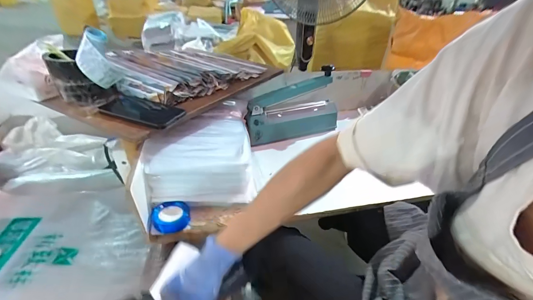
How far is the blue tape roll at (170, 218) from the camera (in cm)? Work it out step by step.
Opposite edges: (149, 218), (190, 218)
Real span ≈ 8.0 cm
Span in pixels = 190 − 149 = 41 px
Focal length ≈ 270 px
Distance from the camera = focal length × real span ÷ span in pixels = 270 × 8.0 ÷ 41 = 52.7 cm
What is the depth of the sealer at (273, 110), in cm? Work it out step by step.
Opposite edges: (245, 123), (334, 104)
Real span ≈ 26.6 cm
Span in pixels = √((334 − 245)² + (123 − 104)²) = 91 px
Distance from the camera = focal length × real span ÷ span in pixels = 270 × 26.6 ÷ 91 = 78.9 cm
